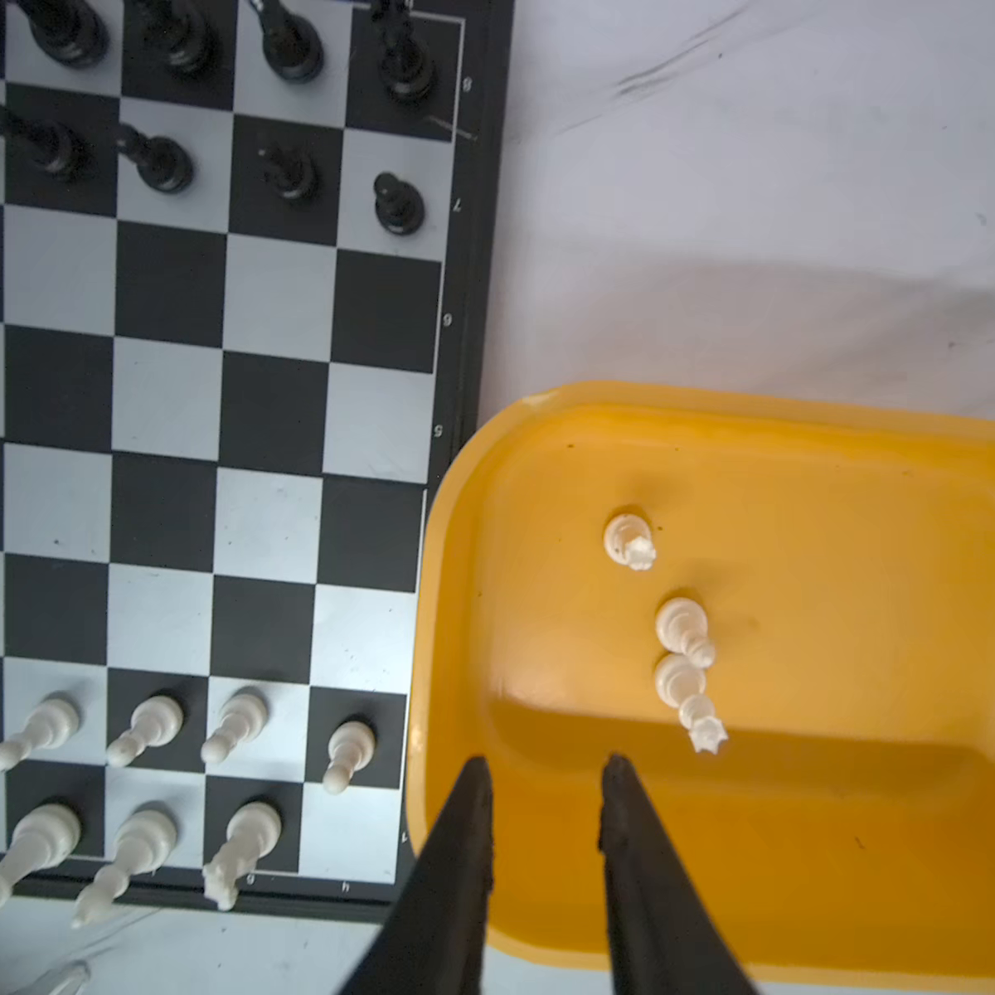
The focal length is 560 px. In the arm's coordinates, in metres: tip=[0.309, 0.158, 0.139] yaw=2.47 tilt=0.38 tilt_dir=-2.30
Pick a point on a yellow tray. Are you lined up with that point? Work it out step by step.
Yellow tray: pixel (979, 595)
Going straight down, the gripper lands at: (527, 580)
Error right in the image ≈ 0.182 m
Error up in the image ≈ -0.009 m
Image right, in the arm's axes = (cos(yaw), sin(yaw)) = (cos(2.47), sin(2.47)) = (-0.783, 0.622)
Image up, in the arm's axes = (-sin(yaw), cos(yaw)) = (-0.622, -0.783)
Move = error right * image right + error up * image up = 0.182 * (-0.783, 0.622) + (-0.009) * (-0.622, -0.783) = (-0.137, 0.120) m
Goal = tip + move = (0.309, 0.158) + (-0.137, 0.120) = (0.172, 0.278) m
Length of the move = sqrt((-0.137)^2 + 0.120^2) = 0.182 m
Lined up (within 0.02 m)? 0.182 >= 0.02, so no
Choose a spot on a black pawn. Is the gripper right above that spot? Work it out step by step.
Black pawn: pixel (399, 205)
Going straight down, the gripper lands at: (527, 580)
Error right in the image ≈ -0.039 m
Error up in the image ≈ 0.121 m
Image right, in the arm's axes = (cos(yaw), sin(yaw)) = (cos(2.47), sin(2.47)) = (-0.783, 0.622)
Image up, in the arm's axes = (-sin(yaw), cos(yaw)) = (-0.622, -0.783)
Move = error right * image right + error up * image up = -0.039 * (-0.783, 0.622) + 0.121 * (-0.622, -0.783) = (-0.045, -0.119) m
Goal = tip + move = (0.309, 0.158) + (-0.045, -0.119) = (0.264, 0.039) m
Length of the move = sqrt((-0.045)^2 + (-0.119)^2) = 0.127 m
Lined up (within 0.02 m)? 0.127 >= 0.02, so no
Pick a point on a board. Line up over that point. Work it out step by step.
Board: pixel (123, 405)
Going straight down, the gripper lands at: (527, 580)
Error right in the image ≈ -0.136 m
Error up in the image ≈ 0.064 m
Image right, in the arm's axes = (cos(yaw), sin(yaw)) = (cos(2.47), sin(2.47)) = (-0.783, 0.622)
Image up, in the arm's axes = (-sin(yaw), cos(yaw)) = (-0.622, -0.783)
Move = error right * image right + error up * image up = -0.136 * (-0.783, 0.622) + 0.064 * (-0.622, -0.783) = (0.067, -0.135) m
Goal = tip + move = (0.309, 0.158) + (0.067, -0.135) = (0.376, 0.023) m
Length of the move = sqrt(0.067^2 + (-0.135)^2) = 0.151 m
Lined up before moving (within 0.02 m)? 0.151 >= 0.02, so no
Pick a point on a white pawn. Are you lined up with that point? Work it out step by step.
White pawn: pixel (156, 720)
Going straight down, the gripper lands at: (527, 580)
Error right in the image ≈ -0.129 m
Error up in the image ≈ -0.037 m
Image right, in the arm's axes = (cos(yaw), sin(yaw)) = (cos(2.47), sin(2.47)) = (-0.783, 0.622)
Image up, in the arm's axes = (-sin(yaw), cos(yaw)) = (-0.622, -0.783)
Move = error right * image right + error up * image up = -0.129 * (-0.783, 0.622) + (-0.037) * (-0.622, -0.783) = (0.124, -0.051) m
Goal = tip + move = (0.309, 0.158) + (0.124, -0.051) = (0.433, 0.107) m
Length of the move = sqrt(0.124^2 + (-0.051)^2) = 0.134 m
Lined up (within 0.02 m)? 0.134 >= 0.02, so no
